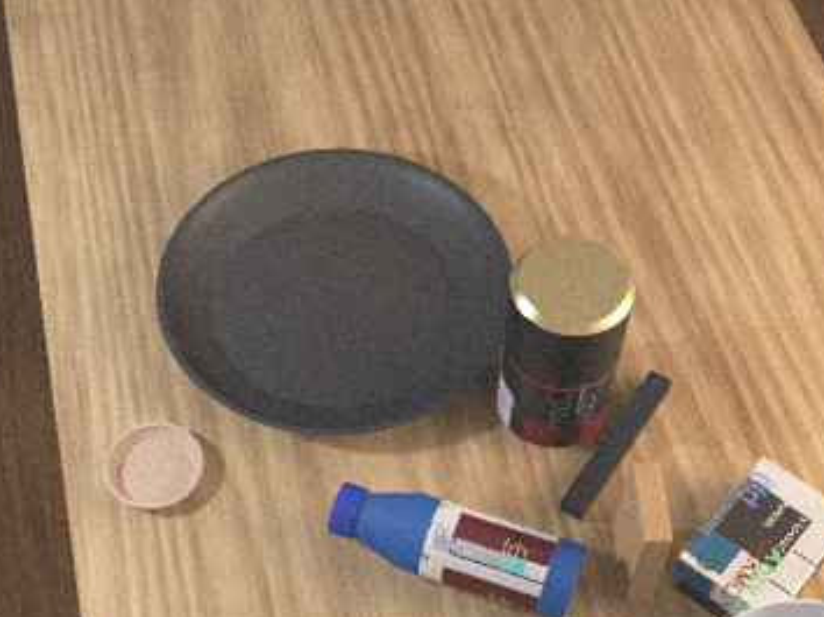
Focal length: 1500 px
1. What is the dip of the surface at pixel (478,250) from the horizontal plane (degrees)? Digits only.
35
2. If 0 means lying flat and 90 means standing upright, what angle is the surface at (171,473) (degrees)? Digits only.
0
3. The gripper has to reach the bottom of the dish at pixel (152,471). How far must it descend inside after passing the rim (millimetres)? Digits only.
8
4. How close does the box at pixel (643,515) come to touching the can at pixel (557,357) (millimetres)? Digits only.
55
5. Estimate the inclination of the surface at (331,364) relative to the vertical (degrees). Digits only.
90
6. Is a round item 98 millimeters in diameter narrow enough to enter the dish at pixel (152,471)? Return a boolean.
false
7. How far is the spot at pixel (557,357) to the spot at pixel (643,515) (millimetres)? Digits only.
96
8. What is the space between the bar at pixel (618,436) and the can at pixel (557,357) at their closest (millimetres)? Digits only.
6
